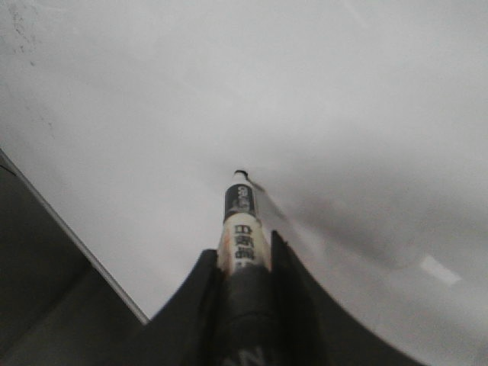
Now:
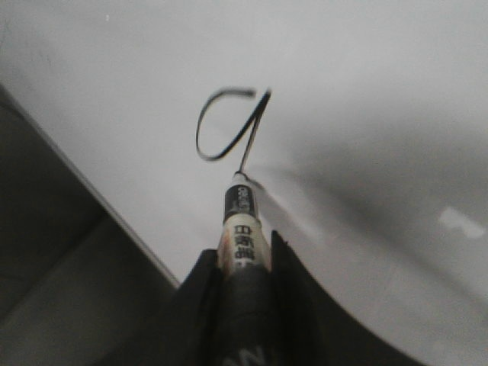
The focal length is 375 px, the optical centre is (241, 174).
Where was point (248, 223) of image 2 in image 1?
moved
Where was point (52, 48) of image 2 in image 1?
[54, 117]
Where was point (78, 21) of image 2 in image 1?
[82, 98]
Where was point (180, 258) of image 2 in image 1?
hidden
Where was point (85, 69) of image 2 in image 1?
[86, 138]
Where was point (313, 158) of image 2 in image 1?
[291, 221]
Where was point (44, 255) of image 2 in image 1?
[25, 312]
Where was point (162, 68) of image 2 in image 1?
[159, 141]
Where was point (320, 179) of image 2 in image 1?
[298, 239]
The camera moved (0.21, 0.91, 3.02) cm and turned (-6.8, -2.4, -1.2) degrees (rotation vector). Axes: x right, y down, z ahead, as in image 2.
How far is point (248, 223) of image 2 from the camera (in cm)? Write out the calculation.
In image 1: it moved, so can't triangulate
Depth by eye ≈ 13.3 cm
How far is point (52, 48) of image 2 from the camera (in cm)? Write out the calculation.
In image 1: (54, 117)
Lens distortion: small
Without the rotation = (54, 117) rotated by (6.8, 2.4, 1.2) degrees = (70, 68)
Parallax in y = 68 - 48 = 20 px
Pixels from centre = 68 - 174 = -106 px
Depth = (focal length · move down - pixels from centre · move ahead) / parallax = (375 · 0.91 - (-106) · 3.02) / 20 = (341.25 - (-320.12)) / 20 = 661.37 / 20 = 33.1 cm
